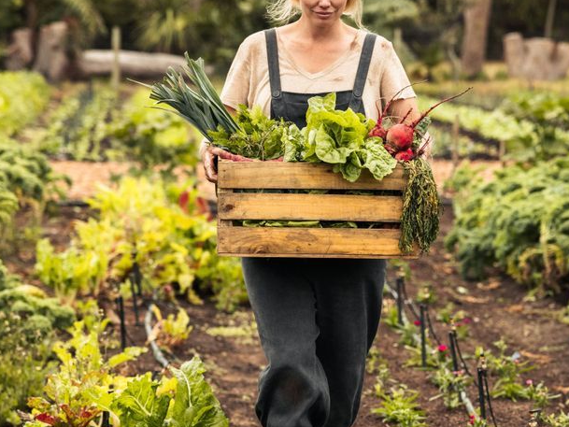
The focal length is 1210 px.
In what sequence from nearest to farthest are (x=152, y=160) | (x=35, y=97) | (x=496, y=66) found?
1. (x=152, y=160)
2. (x=35, y=97)
3. (x=496, y=66)

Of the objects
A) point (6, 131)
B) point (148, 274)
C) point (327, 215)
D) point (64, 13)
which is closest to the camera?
point (327, 215)

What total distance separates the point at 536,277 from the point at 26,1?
974 inches

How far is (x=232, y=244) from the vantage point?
143 inches

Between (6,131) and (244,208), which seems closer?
(244,208)

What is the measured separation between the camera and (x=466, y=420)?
17.3 ft

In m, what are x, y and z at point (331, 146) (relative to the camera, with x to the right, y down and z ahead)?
(0.14, -0.19, 3.52)

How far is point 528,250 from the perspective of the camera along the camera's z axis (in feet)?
25.6

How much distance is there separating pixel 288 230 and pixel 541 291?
4.52 metres

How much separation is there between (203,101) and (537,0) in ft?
119

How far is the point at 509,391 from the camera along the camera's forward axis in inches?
219

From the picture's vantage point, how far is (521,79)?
32414 mm

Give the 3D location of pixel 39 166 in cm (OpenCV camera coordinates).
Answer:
(-181, -34, 924)

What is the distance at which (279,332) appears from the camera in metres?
3.73

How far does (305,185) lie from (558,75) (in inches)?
1175

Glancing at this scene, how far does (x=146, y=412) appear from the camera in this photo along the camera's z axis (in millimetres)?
3950

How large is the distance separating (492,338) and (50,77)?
2566cm

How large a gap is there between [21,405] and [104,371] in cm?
82

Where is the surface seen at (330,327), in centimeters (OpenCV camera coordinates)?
(14, 36, 385)

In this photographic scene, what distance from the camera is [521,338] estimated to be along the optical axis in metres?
6.92

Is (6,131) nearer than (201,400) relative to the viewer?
No

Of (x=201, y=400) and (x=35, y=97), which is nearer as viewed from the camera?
(x=201, y=400)

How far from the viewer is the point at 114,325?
691 centimetres
